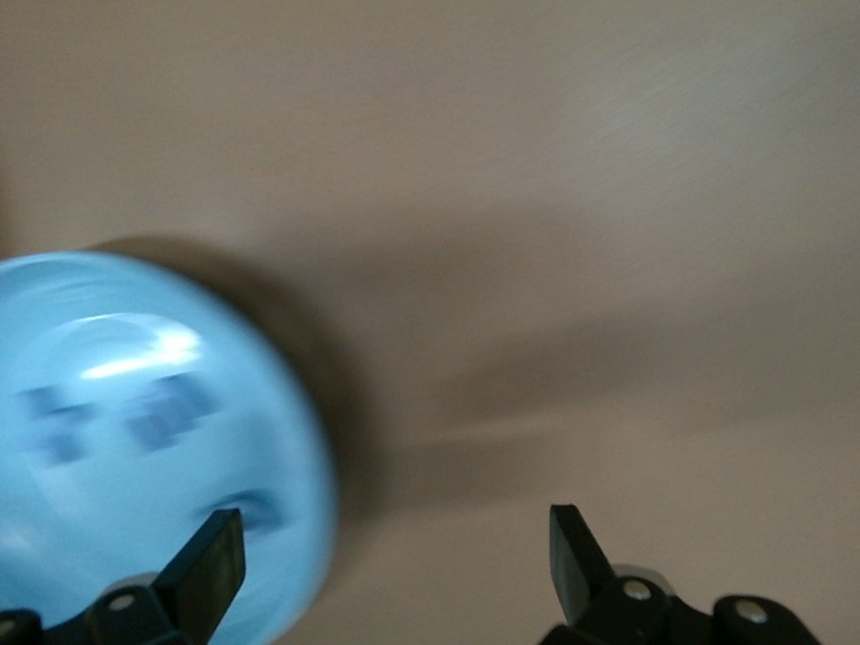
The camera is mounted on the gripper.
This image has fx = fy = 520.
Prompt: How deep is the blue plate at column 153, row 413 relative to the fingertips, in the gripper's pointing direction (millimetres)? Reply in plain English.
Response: Estimated 81 mm.

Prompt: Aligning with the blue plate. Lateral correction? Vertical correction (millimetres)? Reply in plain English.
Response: The offset is 119 mm left and 9 mm up.

